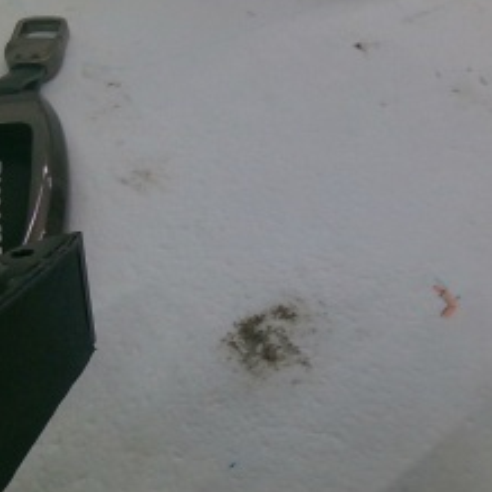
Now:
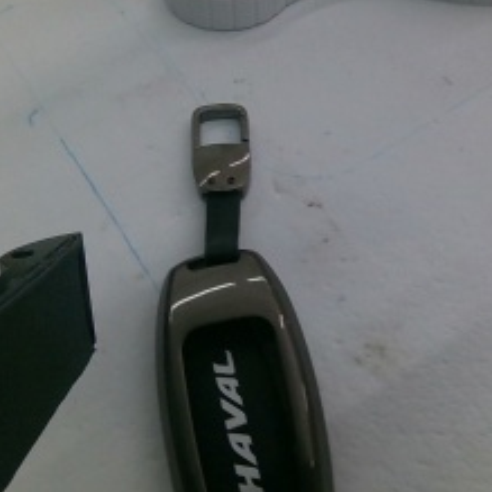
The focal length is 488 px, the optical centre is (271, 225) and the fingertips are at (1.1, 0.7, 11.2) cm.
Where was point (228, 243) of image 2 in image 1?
[14, 87]
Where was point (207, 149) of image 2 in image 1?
[22, 40]
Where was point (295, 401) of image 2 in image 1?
[35, 176]
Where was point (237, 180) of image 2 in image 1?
[40, 56]
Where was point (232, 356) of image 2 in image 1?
[1, 164]
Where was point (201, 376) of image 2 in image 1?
out of view
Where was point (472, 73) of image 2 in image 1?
[273, 10]
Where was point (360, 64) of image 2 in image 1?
[179, 2]
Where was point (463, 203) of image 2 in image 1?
[245, 86]
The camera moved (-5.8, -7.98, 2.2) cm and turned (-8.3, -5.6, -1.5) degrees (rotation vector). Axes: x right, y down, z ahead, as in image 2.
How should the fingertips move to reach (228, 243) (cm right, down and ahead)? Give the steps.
In image 1: (14, 87)
Lens distortion: small
Corrected for the turn = (14, 87) rotated by (8.3, 5.6, 1.5) degrees = (65, 9)
Shift in y = 9 − 243 = -234 px
Pixels from centre = 9 − 225 = -216 px
Depth = (focal length × move down − pixels from centre × move ahead) ÷ shift = (488 × (-7.98) − (-216) × 2.2) ÷ (-234) = (-3894.24 − (-475.2)) ÷ (-234) = -3419.04 ÷ (-234) = 14.6 cm
Right of the camera = (x − centre x) × depth ÷ focal length = (228 − 271) × 14.6 ÷ 488 = -1.3 cm
Down from the camera = (y − centre y) × depth ÷ focal length = (243 − 225) × 14.6 ÷ 488 = 0.5 cm
Offset = (right, down, depth) − fingertips = (-1.3, 0.5, 14.6) − (1.1, 0.7, 11.2) = (-2.4, -0.2, 3.4) cm
Is that point where the fingertips would close? no
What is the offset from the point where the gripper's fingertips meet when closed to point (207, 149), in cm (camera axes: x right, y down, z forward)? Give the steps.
In image 1: (22, 40)
Lens distortion: small
Corrected for the turn = (22, 40) rotated by (8.3, 5.6, 1.5) degrees = (71, -42)
Shift in y = -42 − 149 = -191 px
Pixels from centre = -42 − 225 = -267 px
Depth = (focal length × move down − pixels from centre × move ahead) ÷ shift = (488 × (-7.98) − (-267) × 2.2) ÷ (-191) = (-3894.24 − (-587.4)) ÷ (-191) = -3306.84 ÷ (-191) = 17.3 cm
Right of the camera = (x − centre x) × depth ÷ focal length = (207 − 271) × 17.3 ÷ 488 = -2.3 cm
Down from the camera = (y − centre y) × depth ÷ focal length = (149 − 225) × 17.3 ÷ 488 = -2.7 cm
Offset = (right, down, depth) − fingertips = (-2.3, -2.7, 17.3) − (1.1, 0.7, 11.2) = (-3.4, -3.4, 6.1) cm
Is that point where the fingertips would close? no
